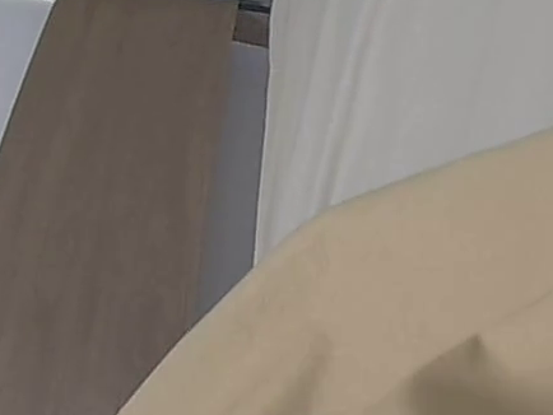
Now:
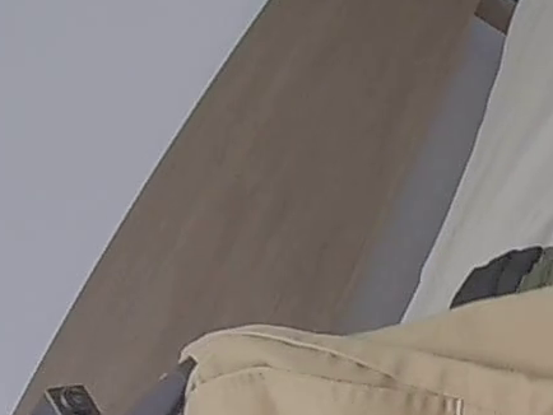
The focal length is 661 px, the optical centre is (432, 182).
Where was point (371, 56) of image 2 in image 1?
[137, 118]
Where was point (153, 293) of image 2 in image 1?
out of view
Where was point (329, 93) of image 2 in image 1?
[104, 170]
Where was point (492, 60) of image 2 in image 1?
[260, 77]
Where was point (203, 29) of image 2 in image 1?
out of view
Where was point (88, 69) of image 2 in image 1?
out of view
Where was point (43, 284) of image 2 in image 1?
out of view
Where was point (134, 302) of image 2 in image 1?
out of view
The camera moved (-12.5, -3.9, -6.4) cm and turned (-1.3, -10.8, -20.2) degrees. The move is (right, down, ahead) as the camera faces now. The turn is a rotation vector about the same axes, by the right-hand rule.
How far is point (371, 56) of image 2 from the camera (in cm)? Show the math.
Same point in image 1: (137, 118)
Lens distortion: too large to triangulate
Depth ~ 131.3 cm
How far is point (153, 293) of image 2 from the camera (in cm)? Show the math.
Same point in image 1: out of view, so can't triangulate
Depth ~ 100.0 cm
